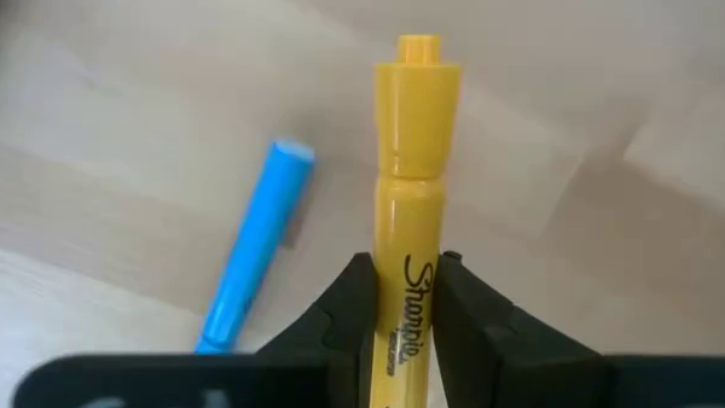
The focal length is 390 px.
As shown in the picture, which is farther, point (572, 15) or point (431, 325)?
point (572, 15)

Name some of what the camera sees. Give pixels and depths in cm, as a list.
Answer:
- yellow marker (411, 169): 8.4 cm

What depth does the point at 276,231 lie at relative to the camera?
0.154 m

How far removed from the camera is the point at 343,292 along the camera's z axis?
7.5cm

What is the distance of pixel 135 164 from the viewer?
6.15 inches

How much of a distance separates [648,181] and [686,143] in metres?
0.021

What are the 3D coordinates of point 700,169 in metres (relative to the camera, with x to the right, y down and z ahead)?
(0.141, -0.014, 0.158)

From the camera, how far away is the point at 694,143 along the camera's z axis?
0.155 meters

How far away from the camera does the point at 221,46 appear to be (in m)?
0.144

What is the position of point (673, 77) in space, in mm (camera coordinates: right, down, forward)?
(121, -49, 147)

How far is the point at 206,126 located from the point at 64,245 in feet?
0.271

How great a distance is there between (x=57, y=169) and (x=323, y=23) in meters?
0.121

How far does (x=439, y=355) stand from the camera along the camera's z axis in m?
0.095

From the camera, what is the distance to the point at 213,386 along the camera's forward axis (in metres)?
0.034

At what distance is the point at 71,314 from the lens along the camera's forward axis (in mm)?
175

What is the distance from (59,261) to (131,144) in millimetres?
64

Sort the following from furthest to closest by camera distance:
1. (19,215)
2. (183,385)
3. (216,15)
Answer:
1. (19,215)
2. (216,15)
3. (183,385)

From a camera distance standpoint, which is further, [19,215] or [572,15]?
[19,215]
